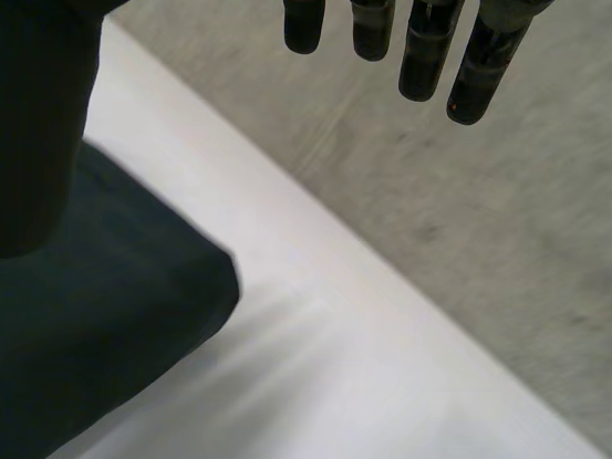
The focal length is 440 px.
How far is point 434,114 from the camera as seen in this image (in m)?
0.59

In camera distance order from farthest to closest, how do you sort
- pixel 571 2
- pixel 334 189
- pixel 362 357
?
pixel 334 189 > pixel 571 2 > pixel 362 357

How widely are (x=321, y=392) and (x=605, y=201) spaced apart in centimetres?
41.4

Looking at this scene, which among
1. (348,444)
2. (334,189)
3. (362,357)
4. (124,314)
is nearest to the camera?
(124,314)

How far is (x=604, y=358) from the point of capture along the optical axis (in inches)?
21.18

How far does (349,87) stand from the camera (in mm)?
632

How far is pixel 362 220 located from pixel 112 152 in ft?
1.20

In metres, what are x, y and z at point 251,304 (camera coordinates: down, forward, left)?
(0.061, 0.357, 0.045)

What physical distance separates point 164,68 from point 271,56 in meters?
0.22

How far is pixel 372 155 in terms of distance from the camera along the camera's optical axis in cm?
63.0

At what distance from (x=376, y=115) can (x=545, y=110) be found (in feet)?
0.68

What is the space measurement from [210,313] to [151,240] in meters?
0.05

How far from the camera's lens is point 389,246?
0.64 meters

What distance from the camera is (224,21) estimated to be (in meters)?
0.71

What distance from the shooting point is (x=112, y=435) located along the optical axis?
0.681 feet

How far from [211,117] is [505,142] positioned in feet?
1.42

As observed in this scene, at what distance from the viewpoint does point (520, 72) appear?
536mm

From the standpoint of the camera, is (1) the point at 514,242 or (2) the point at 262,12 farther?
(2) the point at 262,12

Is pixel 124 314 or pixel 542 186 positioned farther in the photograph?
pixel 542 186

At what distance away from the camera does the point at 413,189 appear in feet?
2.00

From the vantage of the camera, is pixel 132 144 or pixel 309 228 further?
pixel 309 228

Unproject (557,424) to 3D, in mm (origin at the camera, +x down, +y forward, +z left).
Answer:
(234, 541, -302)

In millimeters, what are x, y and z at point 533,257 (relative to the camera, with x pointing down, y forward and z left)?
(34, 556, -284)
